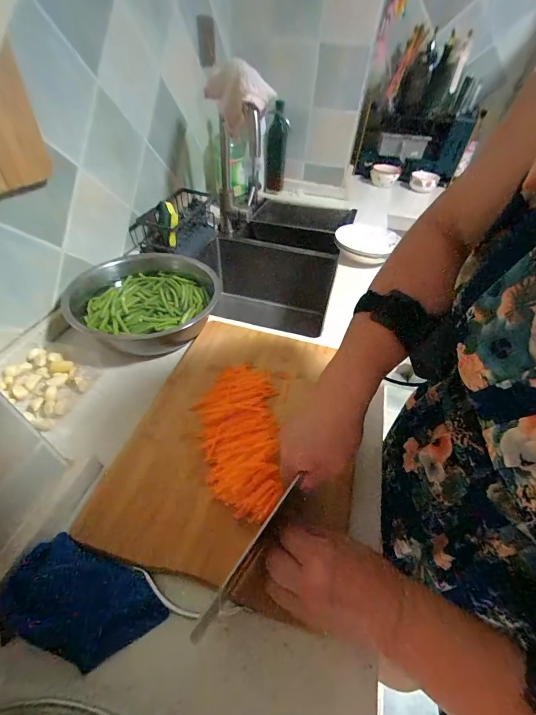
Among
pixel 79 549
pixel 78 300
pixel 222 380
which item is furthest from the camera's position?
pixel 78 300

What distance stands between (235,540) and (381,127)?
1.50 metres

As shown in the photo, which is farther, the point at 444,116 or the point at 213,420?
the point at 444,116

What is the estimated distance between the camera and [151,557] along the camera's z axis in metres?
0.32

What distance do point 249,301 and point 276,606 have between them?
2.755 feet

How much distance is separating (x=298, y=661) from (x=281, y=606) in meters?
0.05

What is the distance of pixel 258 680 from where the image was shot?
0.909ft

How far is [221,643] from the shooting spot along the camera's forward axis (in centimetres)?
29.0

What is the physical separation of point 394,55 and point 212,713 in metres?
1.67

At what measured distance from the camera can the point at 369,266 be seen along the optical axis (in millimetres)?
792

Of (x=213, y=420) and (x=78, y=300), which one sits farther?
(x=78, y=300)

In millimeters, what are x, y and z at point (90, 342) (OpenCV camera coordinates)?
(-286, -24, 490)

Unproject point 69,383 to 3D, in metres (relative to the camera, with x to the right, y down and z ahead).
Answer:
(-0.312, 0.040, 0.477)

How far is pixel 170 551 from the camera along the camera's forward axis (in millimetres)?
329

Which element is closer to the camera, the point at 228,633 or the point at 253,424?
the point at 228,633

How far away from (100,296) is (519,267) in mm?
616

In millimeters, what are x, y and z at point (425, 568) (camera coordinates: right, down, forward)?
(176, 236, 341)

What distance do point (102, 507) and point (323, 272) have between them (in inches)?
30.59

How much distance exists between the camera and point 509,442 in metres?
0.18

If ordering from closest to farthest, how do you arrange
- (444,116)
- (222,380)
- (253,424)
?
(253,424) < (222,380) < (444,116)

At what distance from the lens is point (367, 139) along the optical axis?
1.22 metres

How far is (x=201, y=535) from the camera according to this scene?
1.108 feet

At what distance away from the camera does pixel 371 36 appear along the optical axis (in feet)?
3.65
